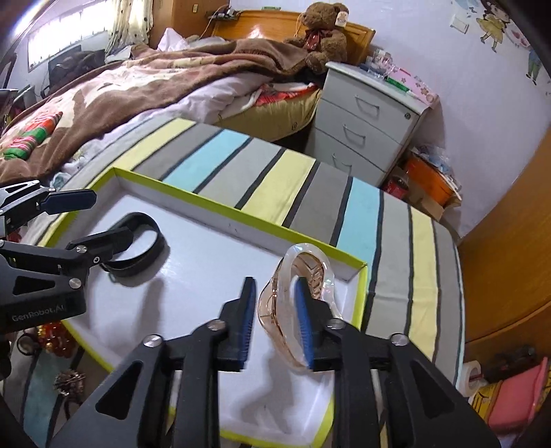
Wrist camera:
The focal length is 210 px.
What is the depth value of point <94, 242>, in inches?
4.1 in
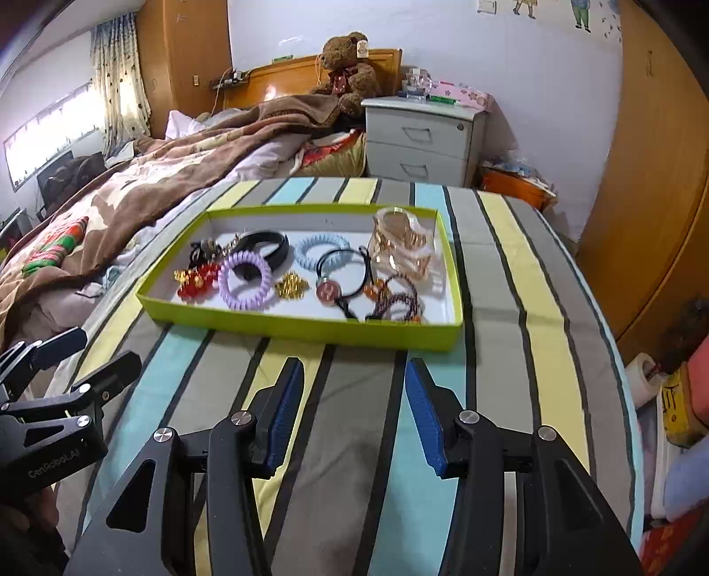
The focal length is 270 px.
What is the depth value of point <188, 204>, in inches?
15.6 in
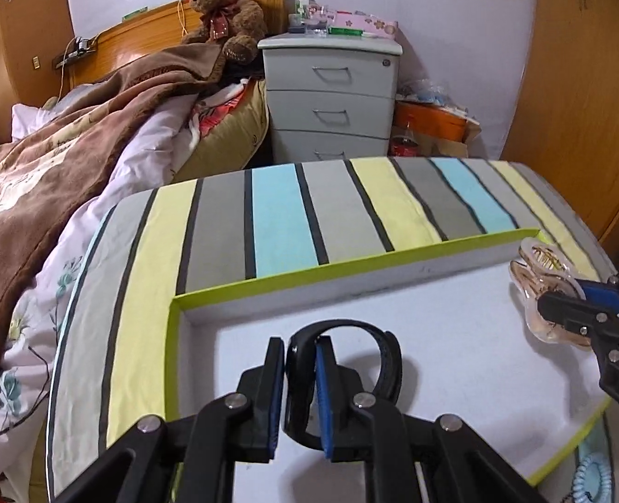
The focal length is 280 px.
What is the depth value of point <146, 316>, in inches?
6.7 in
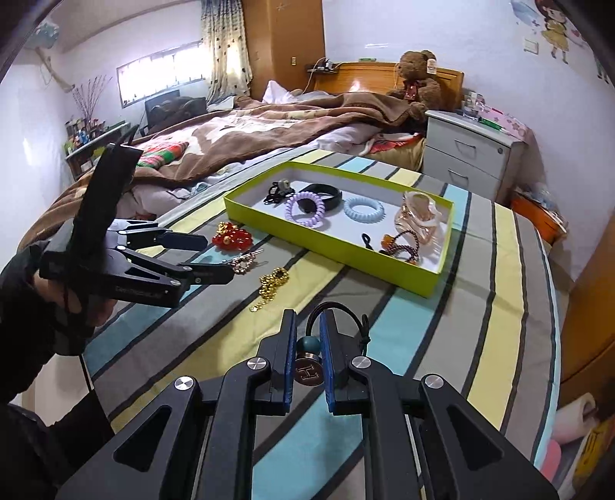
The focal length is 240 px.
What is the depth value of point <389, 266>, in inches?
8.2 in
